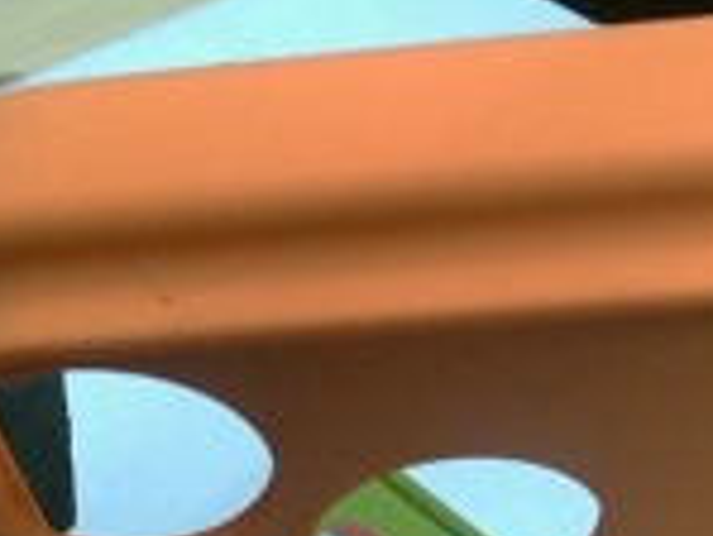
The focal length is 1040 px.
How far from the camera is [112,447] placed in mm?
290

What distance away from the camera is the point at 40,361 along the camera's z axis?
51 millimetres

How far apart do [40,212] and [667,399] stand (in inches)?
1.30

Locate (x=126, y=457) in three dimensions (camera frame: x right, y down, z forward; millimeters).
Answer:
(-64, 53, 289)

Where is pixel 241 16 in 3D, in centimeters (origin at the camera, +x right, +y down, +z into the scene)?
(-5.2, -11.3, 47.4)

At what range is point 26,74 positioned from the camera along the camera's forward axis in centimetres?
45.3

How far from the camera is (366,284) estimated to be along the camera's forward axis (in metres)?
0.049

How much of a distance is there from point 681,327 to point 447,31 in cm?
45.8

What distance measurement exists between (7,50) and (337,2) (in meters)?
0.152

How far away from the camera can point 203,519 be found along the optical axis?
0.910 ft

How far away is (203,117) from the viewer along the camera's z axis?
0.169ft

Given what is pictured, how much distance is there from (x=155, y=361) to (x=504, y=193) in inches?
0.73

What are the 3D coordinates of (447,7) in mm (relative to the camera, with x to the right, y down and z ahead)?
(44, -127, 508)

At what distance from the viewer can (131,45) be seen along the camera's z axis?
0.444 m

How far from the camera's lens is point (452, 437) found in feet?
0.185

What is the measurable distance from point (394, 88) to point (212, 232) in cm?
1.2

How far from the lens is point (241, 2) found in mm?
484
